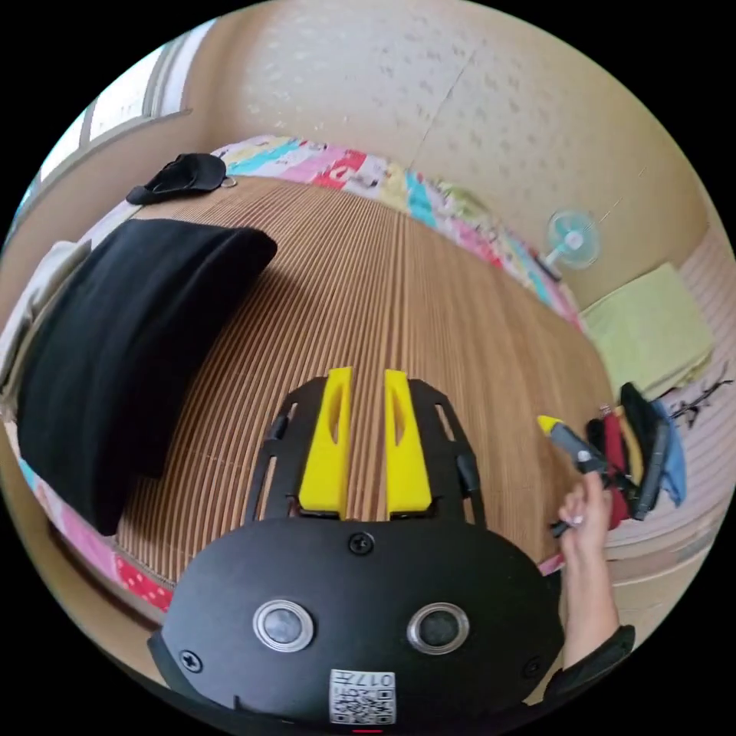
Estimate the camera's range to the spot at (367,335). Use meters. 0.28 m
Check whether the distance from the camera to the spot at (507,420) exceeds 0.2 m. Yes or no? yes
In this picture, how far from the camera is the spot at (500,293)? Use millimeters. 512 mm
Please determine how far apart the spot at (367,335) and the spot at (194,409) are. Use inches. 9 in
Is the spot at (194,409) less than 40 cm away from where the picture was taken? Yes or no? yes
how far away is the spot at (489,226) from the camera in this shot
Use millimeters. 847 mm
